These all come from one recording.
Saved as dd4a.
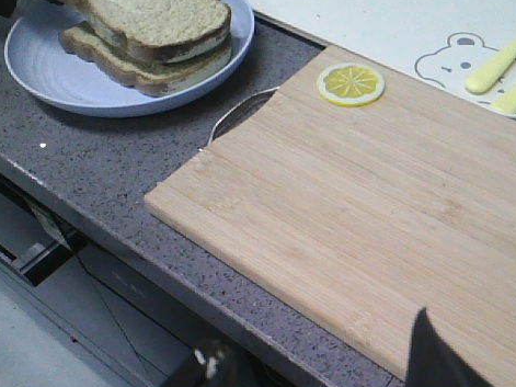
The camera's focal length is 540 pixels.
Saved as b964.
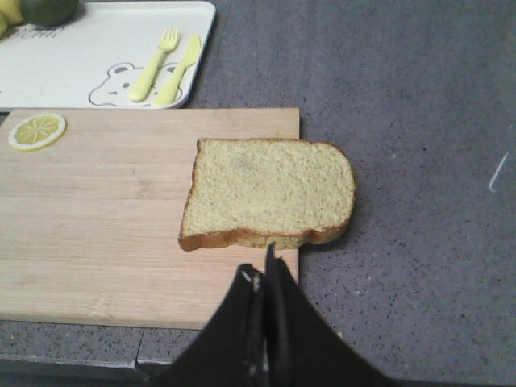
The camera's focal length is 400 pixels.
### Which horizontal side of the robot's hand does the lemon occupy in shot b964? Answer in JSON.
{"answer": "left"}

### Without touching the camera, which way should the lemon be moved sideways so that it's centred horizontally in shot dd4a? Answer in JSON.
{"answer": "left"}

